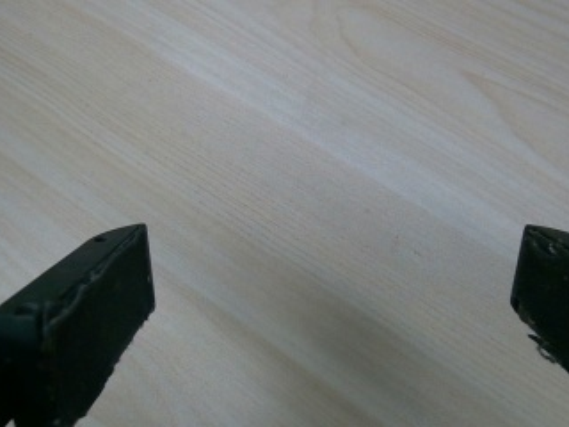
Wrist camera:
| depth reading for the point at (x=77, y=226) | 17.2 cm |
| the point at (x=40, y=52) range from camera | 19.8 cm |
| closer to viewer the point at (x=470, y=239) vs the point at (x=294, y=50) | The point at (x=470, y=239) |
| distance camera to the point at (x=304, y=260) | 16.0 cm |
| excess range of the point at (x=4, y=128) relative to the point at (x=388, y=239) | 2.8 cm |
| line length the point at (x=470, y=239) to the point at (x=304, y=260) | 6.9 cm |
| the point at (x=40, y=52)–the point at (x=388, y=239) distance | 19.5 cm |
